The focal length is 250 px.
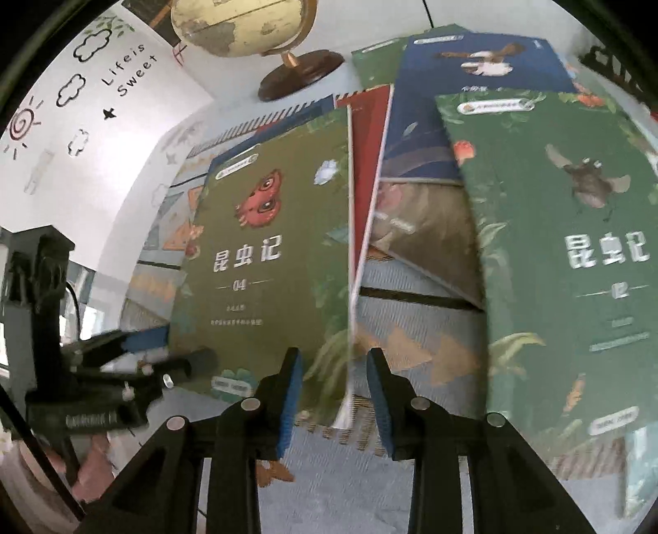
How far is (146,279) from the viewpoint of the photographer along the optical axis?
273 millimetres

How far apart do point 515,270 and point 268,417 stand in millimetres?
121

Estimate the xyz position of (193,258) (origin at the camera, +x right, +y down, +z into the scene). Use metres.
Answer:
(-0.122, -0.029, 0.199)

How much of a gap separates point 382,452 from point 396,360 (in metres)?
0.053

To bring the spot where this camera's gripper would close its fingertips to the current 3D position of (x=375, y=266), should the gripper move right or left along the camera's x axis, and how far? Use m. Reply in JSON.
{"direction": "right", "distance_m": 0.024}

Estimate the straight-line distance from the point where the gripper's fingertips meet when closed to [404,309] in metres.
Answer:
0.047

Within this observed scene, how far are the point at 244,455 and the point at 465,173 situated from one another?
0.159 metres

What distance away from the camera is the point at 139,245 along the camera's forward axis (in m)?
0.326

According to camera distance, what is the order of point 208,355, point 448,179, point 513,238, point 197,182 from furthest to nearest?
1. point 197,182
2. point 208,355
3. point 448,179
4. point 513,238

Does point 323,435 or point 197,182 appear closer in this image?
point 323,435

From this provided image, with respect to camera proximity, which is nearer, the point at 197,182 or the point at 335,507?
the point at 335,507

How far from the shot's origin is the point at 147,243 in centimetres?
30.6

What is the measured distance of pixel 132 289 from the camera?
0.290 metres

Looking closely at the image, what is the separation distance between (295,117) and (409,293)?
206mm

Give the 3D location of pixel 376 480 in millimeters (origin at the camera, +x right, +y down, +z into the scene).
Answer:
(25, 105, 111)

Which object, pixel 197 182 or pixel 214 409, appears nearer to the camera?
pixel 214 409

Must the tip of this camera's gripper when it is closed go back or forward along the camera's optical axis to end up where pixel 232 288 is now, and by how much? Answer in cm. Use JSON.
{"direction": "forward", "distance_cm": 3.5}

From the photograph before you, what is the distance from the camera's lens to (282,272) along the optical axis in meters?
0.148

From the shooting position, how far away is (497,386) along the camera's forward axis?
93mm

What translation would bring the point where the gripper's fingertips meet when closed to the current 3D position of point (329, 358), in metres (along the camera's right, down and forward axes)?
(-0.002, -0.003, -0.007)

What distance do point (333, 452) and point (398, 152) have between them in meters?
0.192

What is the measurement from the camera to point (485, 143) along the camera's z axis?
11.2 cm

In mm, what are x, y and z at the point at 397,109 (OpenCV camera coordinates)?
(50, -141, 155)

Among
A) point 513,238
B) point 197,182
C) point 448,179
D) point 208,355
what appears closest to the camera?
point 513,238

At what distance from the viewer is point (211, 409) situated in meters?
0.171

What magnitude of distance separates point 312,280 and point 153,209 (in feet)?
1.274

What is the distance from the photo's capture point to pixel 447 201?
0.423 feet
